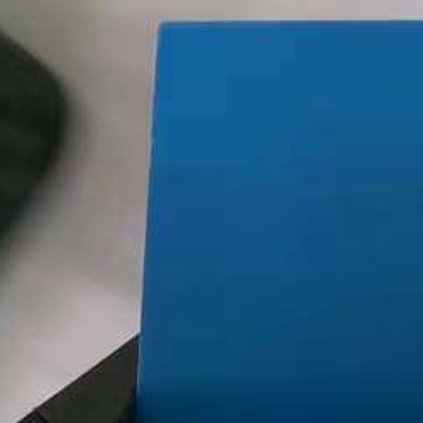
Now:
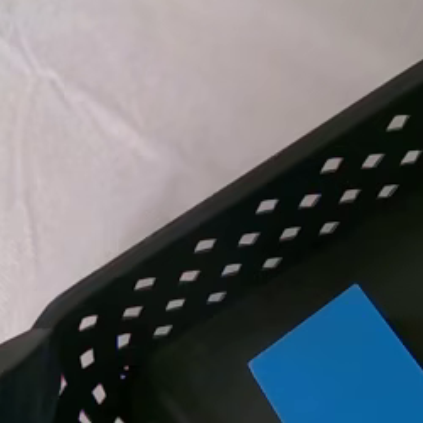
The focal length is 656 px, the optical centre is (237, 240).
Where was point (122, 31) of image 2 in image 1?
out of view
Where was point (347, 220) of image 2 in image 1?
out of view
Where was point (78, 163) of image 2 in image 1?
out of view
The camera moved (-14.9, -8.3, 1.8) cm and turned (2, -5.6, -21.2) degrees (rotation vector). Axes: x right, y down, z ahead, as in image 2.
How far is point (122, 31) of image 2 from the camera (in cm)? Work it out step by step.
Same point in image 1: out of view, so can't triangulate
Depth by eye ≈ 32.8 cm
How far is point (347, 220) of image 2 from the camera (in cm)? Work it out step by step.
Same point in image 1: out of view, so can't triangulate
Depth by eye ≈ 23.0 cm
